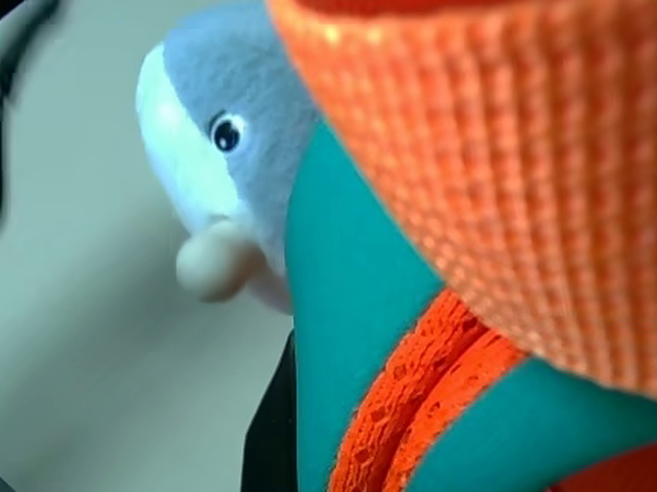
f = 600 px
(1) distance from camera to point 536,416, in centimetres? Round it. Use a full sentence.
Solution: The distance from the camera to point 536,416 is 6cm.
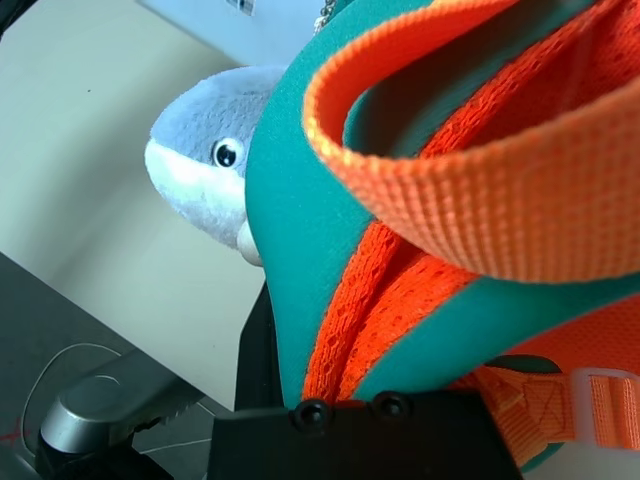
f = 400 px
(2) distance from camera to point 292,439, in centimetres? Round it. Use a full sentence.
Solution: The distance from the camera to point 292,439 is 7cm.
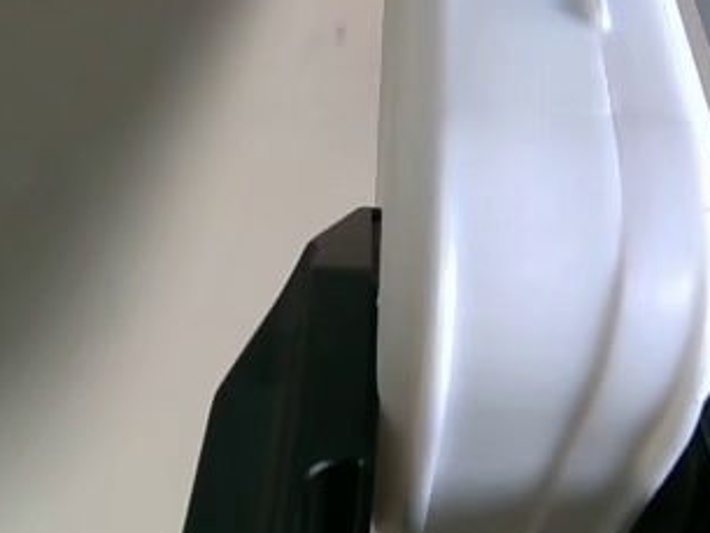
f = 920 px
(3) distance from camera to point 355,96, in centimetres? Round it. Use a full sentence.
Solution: The distance from the camera to point 355,96 is 33cm.
